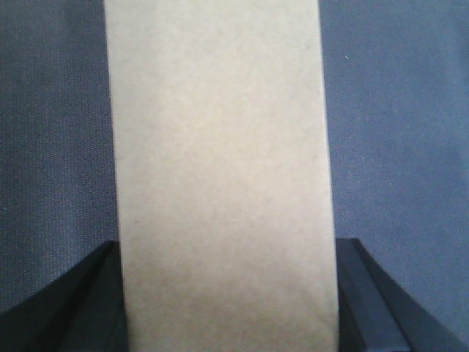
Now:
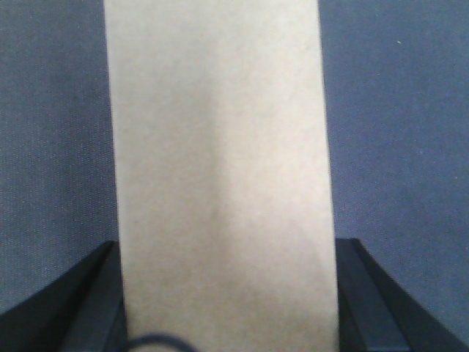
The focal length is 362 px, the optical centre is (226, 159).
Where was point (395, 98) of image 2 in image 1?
[343, 104]
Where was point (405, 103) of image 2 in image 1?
[352, 108]
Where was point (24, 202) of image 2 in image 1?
out of view
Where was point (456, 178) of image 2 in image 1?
[391, 180]
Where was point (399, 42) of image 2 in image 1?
[347, 51]
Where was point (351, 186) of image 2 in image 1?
hidden
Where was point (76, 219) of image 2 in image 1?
[17, 215]
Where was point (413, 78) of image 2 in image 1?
[359, 87]
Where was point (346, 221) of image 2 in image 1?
hidden
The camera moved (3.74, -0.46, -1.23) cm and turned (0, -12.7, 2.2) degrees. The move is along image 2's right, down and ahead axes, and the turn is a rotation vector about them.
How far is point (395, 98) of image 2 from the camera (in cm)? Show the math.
Match in image 1: (343, 104)
Lens distortion: small
Without the rotation = (343, 104) rotated by (0, 12.7, -2.2) degrees = (438, 92)
Disparity in x = 438 - 395 = 43 px
Pixels from centre = 438 - 226 = 212 px
Depth = (focal length · move right - pixels from centre · move ahead) / disparity = (362 · 3.74 - 212 · (-1.23)) / 43 = (1353.88 - (-260.76)) / 43 = 1614.64 / 43 = 37.5 cm
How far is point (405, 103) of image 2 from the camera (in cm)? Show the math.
Match in image 1: (352, 108)
Lens distortion: small
Without the rotation = (352, 108) rotated by (0, 12.7, -2.2) degrees = (449, 95)
Disparity in x = 449 - 405 = 44 px
Pixels from centre = 449 - 226 = 223 px
Depth = (focal length · move right - pixels from centre · move ahead) / disparity = (362 · 3.74 - 223 · (-1.23)) / 44 = (1353.88 - (-274.29)) / 44 = 1628.17 / 44 = 37.0 cm
